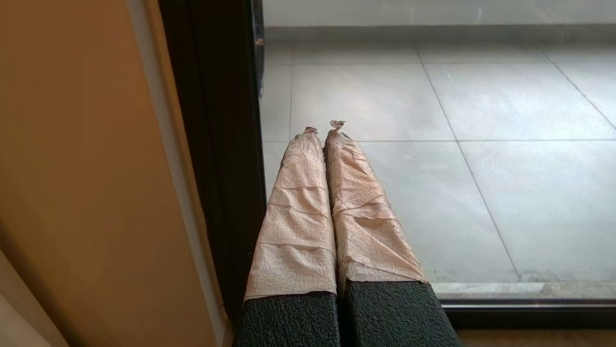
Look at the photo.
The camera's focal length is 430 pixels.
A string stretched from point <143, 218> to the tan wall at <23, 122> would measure 20.3cm.
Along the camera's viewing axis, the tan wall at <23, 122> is 50.5cm out.
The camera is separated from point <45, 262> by 68.8cm.
